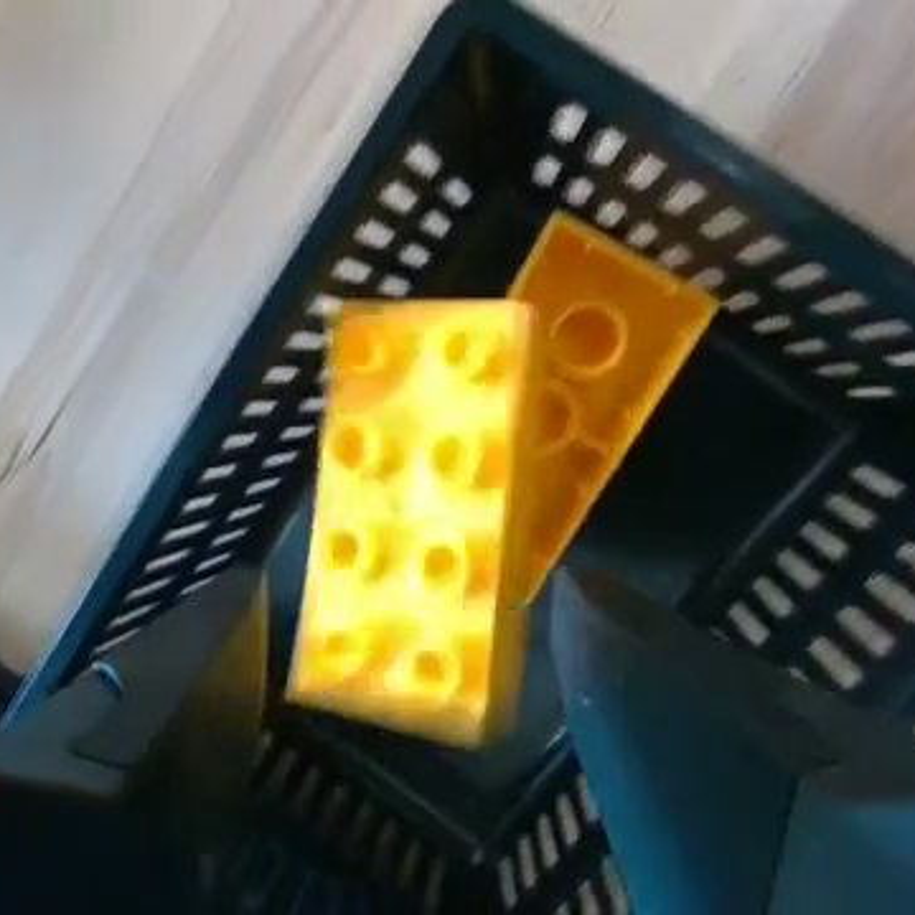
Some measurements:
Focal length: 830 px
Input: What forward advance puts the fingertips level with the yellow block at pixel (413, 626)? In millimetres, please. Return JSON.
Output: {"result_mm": 14}
